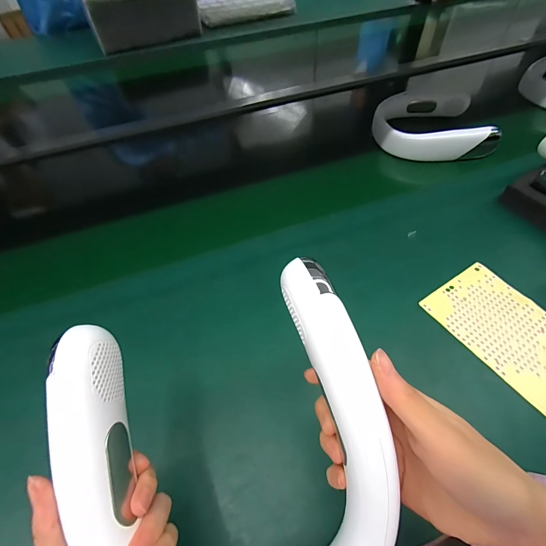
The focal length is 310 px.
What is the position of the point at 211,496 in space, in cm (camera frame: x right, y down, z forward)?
(-5.6, 20.3, 27.0)

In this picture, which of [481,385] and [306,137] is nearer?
[481,385]

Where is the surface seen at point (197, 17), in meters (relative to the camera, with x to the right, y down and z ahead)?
(-0.242, -0.819, 1.036)

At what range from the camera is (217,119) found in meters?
1.574

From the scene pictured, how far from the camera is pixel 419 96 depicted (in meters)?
0.655

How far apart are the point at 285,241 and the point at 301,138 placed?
58.83 inches

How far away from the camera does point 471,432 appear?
0.161 metres

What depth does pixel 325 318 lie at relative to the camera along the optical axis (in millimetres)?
180

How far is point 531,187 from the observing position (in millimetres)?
469

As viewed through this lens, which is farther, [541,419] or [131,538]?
[541,419]

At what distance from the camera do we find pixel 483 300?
38.4 centimetres

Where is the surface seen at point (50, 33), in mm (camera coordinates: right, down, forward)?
(-846, -909, 1220)

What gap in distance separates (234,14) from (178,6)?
22.2 centimetres

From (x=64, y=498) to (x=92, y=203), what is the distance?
5.177ft

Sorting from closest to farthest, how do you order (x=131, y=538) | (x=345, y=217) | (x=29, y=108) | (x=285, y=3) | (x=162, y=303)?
(x=131, y=538) < (x=162, y=303) < (x=345, y=217) < (x=285, y=3) < (x=29, y=108)

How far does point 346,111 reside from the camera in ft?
5.607

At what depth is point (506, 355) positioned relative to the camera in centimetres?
34.0

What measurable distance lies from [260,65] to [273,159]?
1.457ft

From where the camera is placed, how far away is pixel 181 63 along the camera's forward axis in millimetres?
1143

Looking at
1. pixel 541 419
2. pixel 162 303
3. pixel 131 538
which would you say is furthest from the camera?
pixel 162 303

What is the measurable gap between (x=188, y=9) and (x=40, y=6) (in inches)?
23.70

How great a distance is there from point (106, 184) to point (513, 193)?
1.568 m

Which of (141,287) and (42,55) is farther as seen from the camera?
(42,55)
